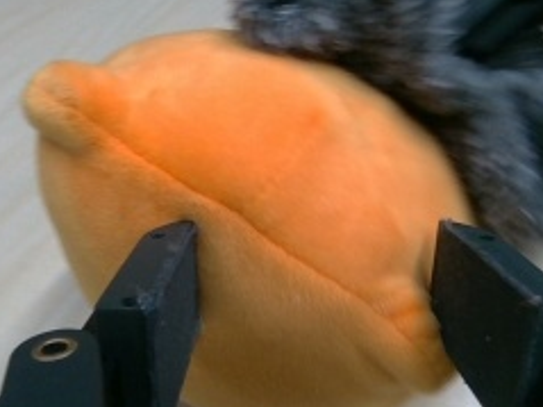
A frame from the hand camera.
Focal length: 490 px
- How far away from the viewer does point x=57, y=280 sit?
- 0.199 meters
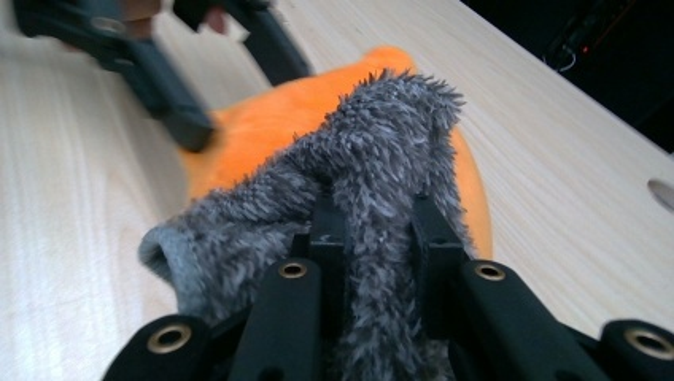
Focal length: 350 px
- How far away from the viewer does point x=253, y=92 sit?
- 0.280 meters
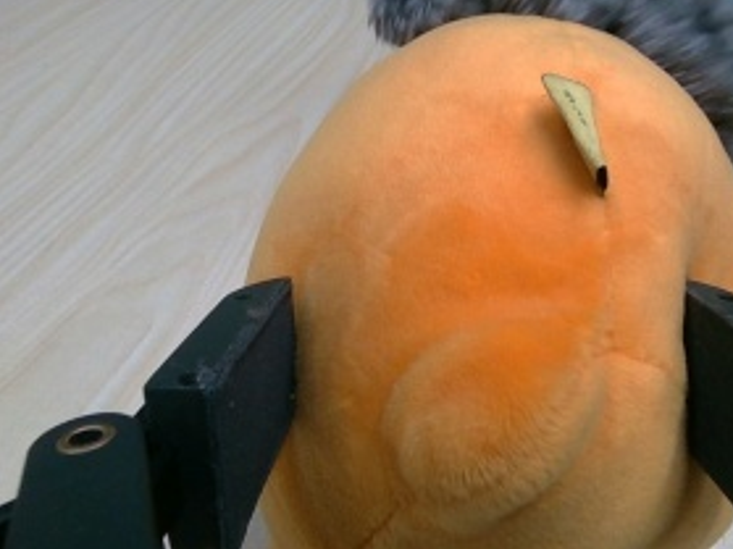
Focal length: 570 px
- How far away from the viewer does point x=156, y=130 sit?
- 0.280 meters
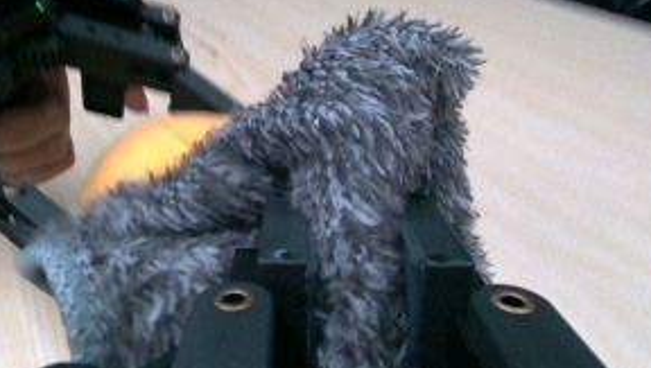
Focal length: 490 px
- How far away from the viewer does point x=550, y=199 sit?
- 0.297 meters
